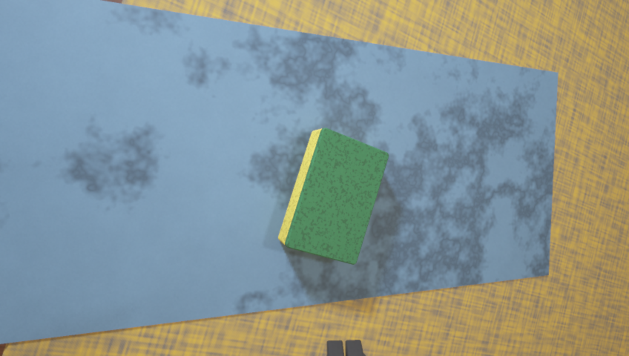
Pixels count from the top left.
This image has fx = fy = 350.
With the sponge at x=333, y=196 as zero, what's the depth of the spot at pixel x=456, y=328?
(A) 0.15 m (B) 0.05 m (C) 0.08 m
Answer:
C
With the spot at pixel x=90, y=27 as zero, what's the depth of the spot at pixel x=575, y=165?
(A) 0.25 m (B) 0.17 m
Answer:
B
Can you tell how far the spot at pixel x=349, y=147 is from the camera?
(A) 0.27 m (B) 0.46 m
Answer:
A
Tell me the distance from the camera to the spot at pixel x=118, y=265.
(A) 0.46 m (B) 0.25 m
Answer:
B
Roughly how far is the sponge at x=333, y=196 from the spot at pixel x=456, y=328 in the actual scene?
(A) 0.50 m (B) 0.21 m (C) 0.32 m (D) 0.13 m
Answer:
B
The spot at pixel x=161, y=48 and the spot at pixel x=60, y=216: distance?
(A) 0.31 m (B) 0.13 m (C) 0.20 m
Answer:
B
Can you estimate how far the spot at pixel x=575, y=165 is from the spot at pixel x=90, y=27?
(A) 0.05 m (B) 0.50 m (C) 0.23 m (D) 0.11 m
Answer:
B
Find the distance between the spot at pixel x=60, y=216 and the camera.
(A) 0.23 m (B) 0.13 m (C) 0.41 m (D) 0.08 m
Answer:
A
